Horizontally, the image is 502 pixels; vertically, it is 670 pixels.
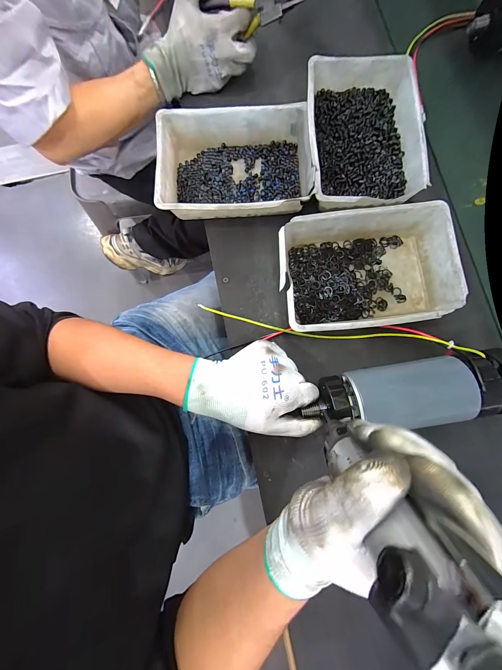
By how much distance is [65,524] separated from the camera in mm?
224

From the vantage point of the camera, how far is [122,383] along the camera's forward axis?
1.033 feet

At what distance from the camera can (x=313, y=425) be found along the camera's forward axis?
299 mm

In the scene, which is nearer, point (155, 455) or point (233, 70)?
point (155, 455)

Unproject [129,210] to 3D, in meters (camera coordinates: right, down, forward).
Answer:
(-0.343, -0.352, 0.763)

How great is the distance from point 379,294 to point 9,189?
172.5cm

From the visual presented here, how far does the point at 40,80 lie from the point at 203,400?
1.371ft

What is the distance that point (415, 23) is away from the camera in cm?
53.4

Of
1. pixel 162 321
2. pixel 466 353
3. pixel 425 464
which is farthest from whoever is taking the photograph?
pixel 162 321

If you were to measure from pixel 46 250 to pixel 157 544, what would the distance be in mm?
1523

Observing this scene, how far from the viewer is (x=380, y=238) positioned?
37.5 centimetres

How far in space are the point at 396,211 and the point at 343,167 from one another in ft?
0.36

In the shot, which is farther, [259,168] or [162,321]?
[162,321]

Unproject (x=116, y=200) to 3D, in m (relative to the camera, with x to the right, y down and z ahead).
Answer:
(-0.369, -0.368, 0.740)

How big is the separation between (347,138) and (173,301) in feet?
1.36

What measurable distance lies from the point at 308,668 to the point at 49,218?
1.71 meters

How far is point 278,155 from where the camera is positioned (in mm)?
398

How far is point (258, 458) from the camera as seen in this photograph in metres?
0.34

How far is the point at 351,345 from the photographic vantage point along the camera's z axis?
1.170 feet

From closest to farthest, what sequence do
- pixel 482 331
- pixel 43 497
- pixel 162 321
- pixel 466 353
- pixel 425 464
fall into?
1. pixel 425 464
2. pixel 43 497
3. pixel 466 353
4. pixel 482 331
5. pixel 162 321

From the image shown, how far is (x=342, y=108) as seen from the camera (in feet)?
1.29

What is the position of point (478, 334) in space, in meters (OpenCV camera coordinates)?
(0.314, 0.000, 0.373)

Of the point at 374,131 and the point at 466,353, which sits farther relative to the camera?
the point at 374,131
